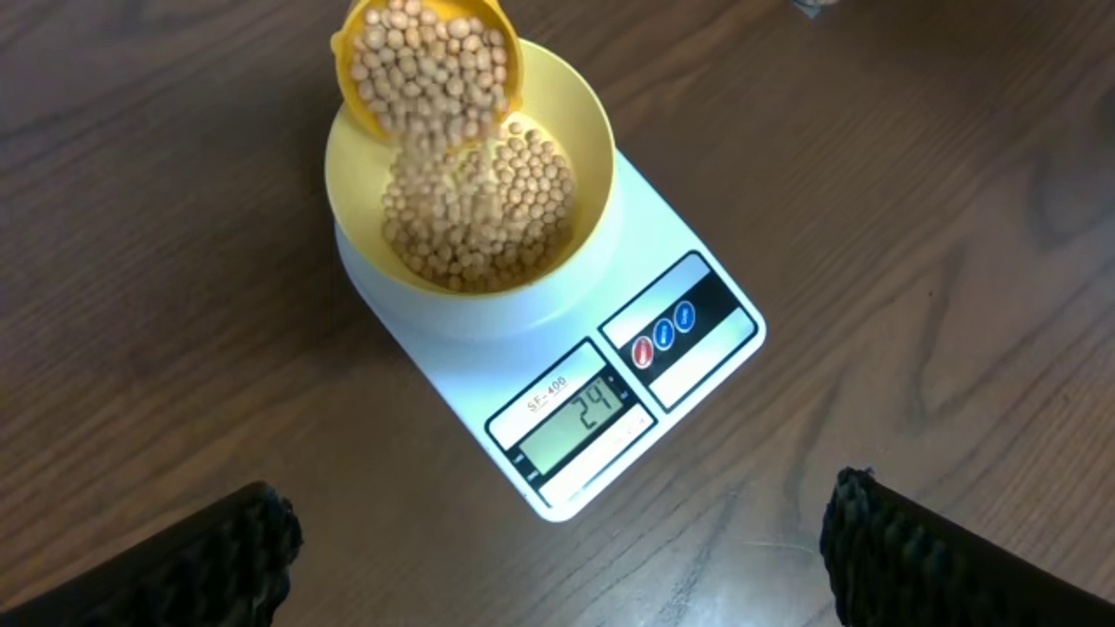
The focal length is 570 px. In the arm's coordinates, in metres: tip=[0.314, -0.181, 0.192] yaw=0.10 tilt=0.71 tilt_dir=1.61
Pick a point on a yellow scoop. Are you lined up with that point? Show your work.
Yellow scoop: pixel (345, 51)
Going straight down, the gripper lands at: (538, 478)
Offset right in the picture ≈ -0.072 m
Offset up in the picture ≈ 0.145 m
Picture right, in the arm's axes = (cos(yaw), sin(yaw)) = (cos(0.10), sin(0.10)) = (0.995, 0.100)
Picture up, in the arm's axes = (-sin(yaw), cos(yaw)) = (-0.100, 0.995)
Move = offset right * picture right + offset up * picture up = -0.072 * (0.995, 0.100) + 0.145 * (-0.100, 0.995) = (-0.086, 0.137) m
Goal = tip + move = (0.314, -0.181) + (-0.086, 0.137) = (0.228, -0.044) m
Distance to move = sqrt((-0.086)^2 + 0.137^2) = 0.162 m
Lined up (within 0.02 m)? 0.162 >= 0.02, so no
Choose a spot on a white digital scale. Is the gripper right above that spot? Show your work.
White digital scale: pixel (567, 384)
Going straight down, the gripper lands at: (538, 478)
Offset right in the picture ≈ 0.014 m
Offset up in the picture ≈ 0.045 m
Picture right, in the arm's axes = (cos(yaw), sin(yaw)) = (cos(0.10), sin(0.10)) = (0.995, 0.100)
Picture up, in the arm's axes = (-sin(yaw), cos(yaw)) = (-0.100, 0.995)
Move = offset right * picture right + offset up * picture up = 0.014 * (0.995, 0.100) + 0.045 * (-0.100, 0.995) = (0.009, 0.046) m
Goal = tip + move = (0.314, -0.181) + (0.009, 0.046) = (0.323, -0.135) m
Distance to move = sqrt(0.009^2 + 0.046^2) = 0.047 m
Lined up (within 0.02 m)? 0.047 >= 0.02, so no
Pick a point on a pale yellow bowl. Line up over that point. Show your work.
Pale yellow bowl: pixel (563, 107)
Going straight down, the gripper lands at: (538, 478)
Offset right in the picture ≈ 0.007 m
Offset up in the picture ≈ 0.164 m
Picture right, in the arm's axes = (cos(yaw), sin(yaw)) = (cos(0.10), sin(0.10)) = (0.995, 0.100)
Picture up, in the arm's axes = (-sin(yaw), cos(yaw)) = (-0.100, 0.995)
Move = offset right * picture right + offset up * picture up = 0.007 * (0.995, 0.100) + 0.164 * (-0.100, 0.995) = (-0.009, 0.164) m
Goal = tip + move = (0.314, -0.181) + (-0.009, 0.164) = (0.305, -0.017) m
Distance to move = sqrt((-0.009)^2 + 0.164^2) = 0.164 m
Lined up to begin with (within 0.02 m)? 0.164 >= 0.02, so no
